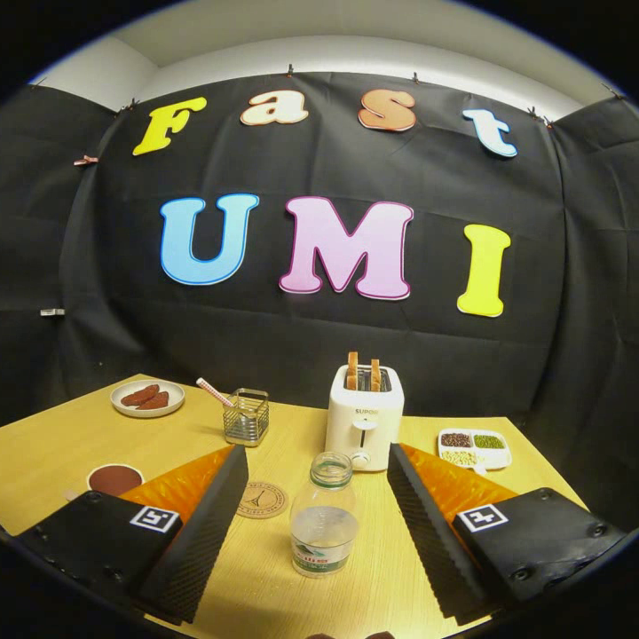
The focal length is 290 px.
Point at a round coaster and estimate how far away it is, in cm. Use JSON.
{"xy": [264, 498], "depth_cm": 33.3}
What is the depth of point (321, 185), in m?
0.71
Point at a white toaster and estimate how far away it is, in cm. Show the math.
Pixel: (363, 420)
Endpoints: (328, 414), (400, 420)
Apparent size = √((400 - 328)² + (420 - 414)²) = 72 px
True size ≈ 11.0 cm
Distance = focal length · true size / apparent size = 290 · 11.0 / 72 = 44.3 cm
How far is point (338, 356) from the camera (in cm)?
74.8
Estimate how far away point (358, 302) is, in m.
0.73
